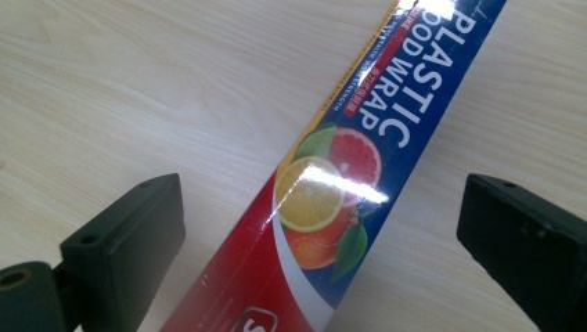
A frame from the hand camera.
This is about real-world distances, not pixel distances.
(1) How far is the spot at pixel (51,260) from the spot at pixel (226,67)? Use a full sentence.
Solution: The distance separating the spot at pixel (51,260) and the spot at pixel (226,67) is roughly 15.6 cm.
(2) Find the box. Give the pixel, then the depth in centimetres.
Solution: (332,194), 11.1 cm
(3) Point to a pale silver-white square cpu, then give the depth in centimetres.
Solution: I'd need a view that shows the pale silver-white square cpu, and this one doesn't.
(4) Distance, the spot at pixel (68,143) to the spot at pixel (508,18)? Use a full sentence.
Solution: The straight-line distance between the spot at pixel (68,143) and the spot at pixel (508,18) is 31.5 cm.
